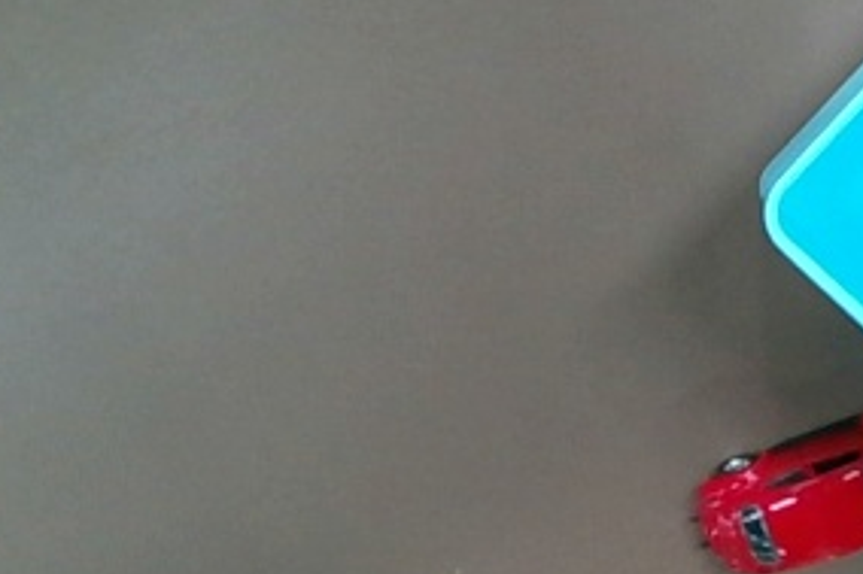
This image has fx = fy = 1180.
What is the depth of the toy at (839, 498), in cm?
44.9
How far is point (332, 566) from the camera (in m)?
0.484
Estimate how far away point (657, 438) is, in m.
0.477
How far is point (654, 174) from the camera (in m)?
0.459
